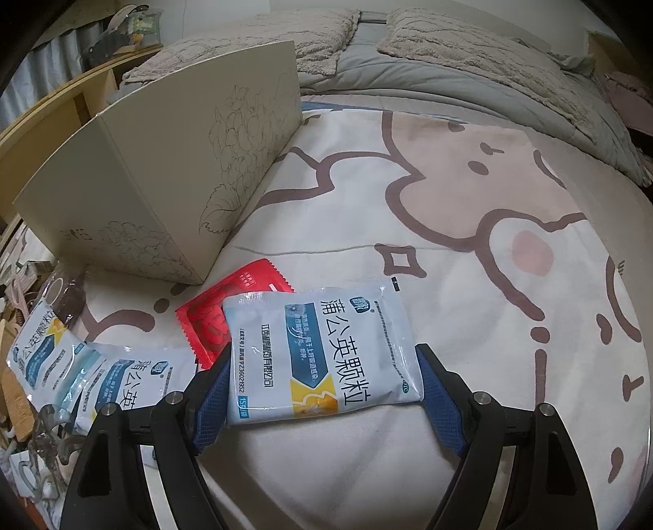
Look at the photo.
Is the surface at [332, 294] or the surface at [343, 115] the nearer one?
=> In the comparison between the surface at [332, 294] and the surface at [343, 115], the closer to the camera is the surface at [332, 294].
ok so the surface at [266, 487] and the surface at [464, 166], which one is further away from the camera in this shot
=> Comparing how far the surface at [266, 487] and the surface at [464, 166] are from the camera, the farther is the surface at [464, 166].
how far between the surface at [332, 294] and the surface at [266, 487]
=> A straight line from the surface at [332, 294] to the surface at [266, 487] would be 0.095 m long.
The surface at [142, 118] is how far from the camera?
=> From the lens, the surface at [142, 118] is about 0.069 m away.
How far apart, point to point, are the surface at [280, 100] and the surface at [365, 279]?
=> Measured point to point, the surface at [280, 100] and the surface at [365, 279] are 0.200 m apart.
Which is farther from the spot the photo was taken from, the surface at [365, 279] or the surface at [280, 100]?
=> Measured from the camera, the farther of the surface at [365, 279] and the surface at [280, 100] is the surface at [280, 100].
